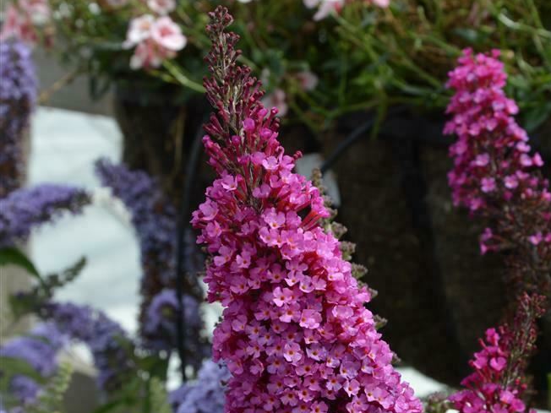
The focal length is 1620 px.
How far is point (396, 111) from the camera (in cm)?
82.4
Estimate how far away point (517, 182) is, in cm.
64.6
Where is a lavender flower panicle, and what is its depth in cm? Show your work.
Position in the image: (157, 255)
Edge pixels: (127, 167), (196, 366)
Size in pixels = sqrt((196 - 127)^2 + (366 - 167)^2) = 211 px
Actual size ≈ 13.1 cm
Depth = focal length * actual size / size in pixels = 1620 * 13.1 / 211 = 100.6 cm
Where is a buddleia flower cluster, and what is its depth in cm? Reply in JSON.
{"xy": [284, 372], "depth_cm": 48.6}
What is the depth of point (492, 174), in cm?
64.9
